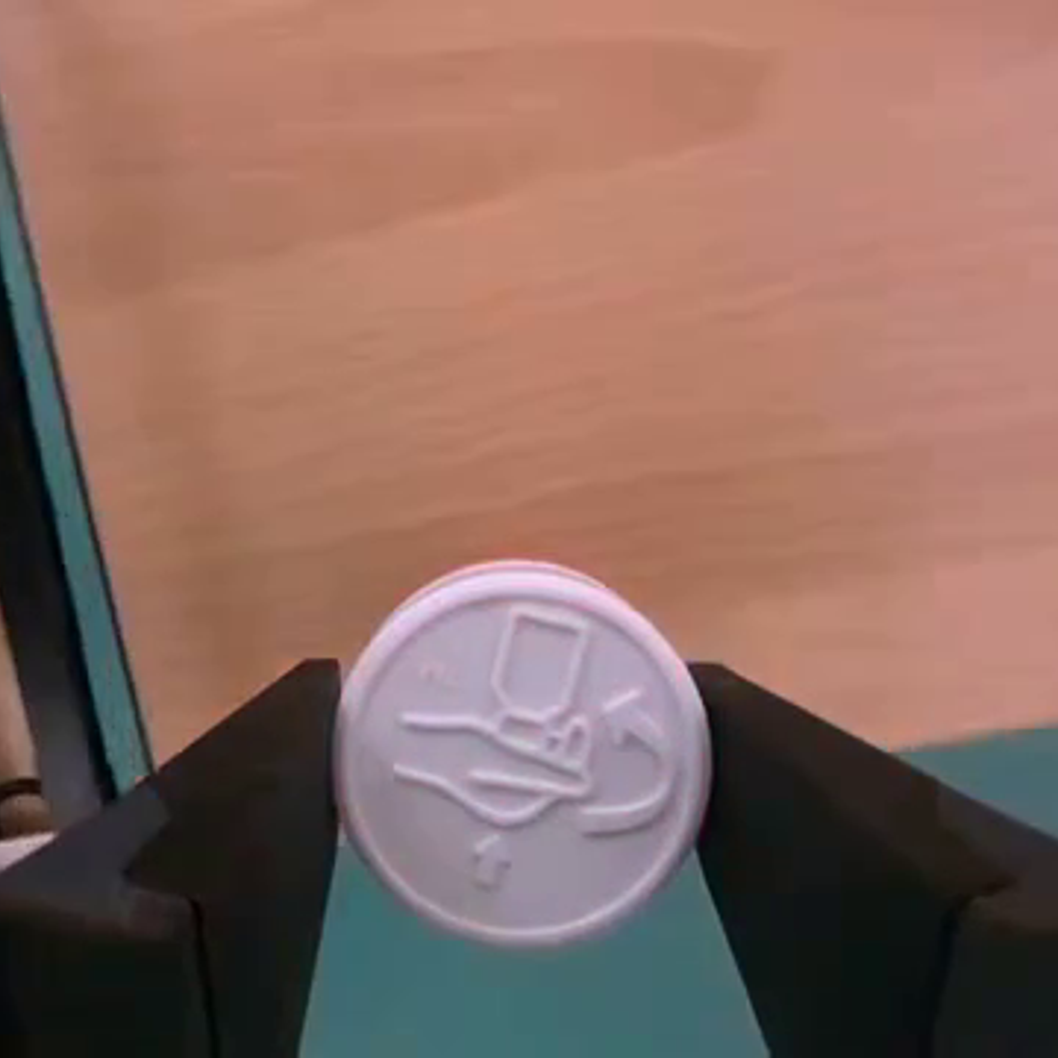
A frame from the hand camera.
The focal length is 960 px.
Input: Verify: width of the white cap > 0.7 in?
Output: Yes
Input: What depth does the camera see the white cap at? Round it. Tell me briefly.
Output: From where the picture was taken, the white cap is about 4 in away.
